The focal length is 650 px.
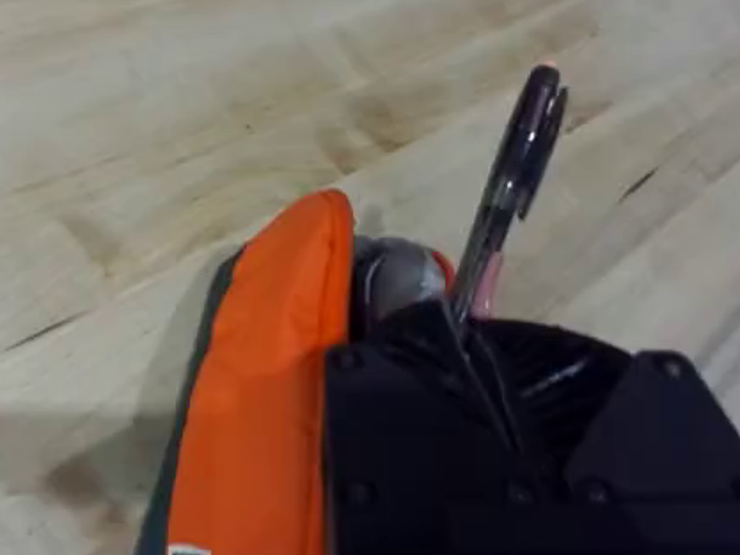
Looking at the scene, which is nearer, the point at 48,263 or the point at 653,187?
the point at 48,263

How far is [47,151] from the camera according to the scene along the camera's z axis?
11.88 inches

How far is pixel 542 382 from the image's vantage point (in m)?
0.154

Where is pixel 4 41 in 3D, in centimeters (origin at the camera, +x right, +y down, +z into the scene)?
(-18.5, -11.9, 31.2)

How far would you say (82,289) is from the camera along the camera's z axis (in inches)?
11.27

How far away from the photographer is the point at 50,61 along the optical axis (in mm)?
319

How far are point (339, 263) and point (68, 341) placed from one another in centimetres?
13.1

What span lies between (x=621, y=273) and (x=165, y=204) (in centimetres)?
29.9

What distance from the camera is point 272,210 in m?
0.345

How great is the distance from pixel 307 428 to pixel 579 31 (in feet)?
1.404

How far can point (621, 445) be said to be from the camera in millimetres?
135

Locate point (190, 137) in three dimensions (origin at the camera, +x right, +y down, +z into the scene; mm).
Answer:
(-96, -75, 339)

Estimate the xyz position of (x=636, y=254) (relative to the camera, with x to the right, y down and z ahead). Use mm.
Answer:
(180, -16, 459)

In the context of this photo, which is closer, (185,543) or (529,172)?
(529,172)

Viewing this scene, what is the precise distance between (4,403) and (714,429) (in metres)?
0.252

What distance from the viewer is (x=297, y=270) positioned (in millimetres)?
244

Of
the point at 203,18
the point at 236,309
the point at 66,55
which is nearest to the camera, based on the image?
the point at 236,309

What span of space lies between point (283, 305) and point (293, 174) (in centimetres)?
13.6

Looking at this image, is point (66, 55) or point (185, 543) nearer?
point (185, 543)

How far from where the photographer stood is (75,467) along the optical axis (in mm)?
260

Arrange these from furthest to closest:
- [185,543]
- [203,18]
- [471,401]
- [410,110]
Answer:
[410,110] → [203,18] → [185,543] → [471,401]

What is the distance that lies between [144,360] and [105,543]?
0.255 ft

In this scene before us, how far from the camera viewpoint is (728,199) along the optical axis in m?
0.528
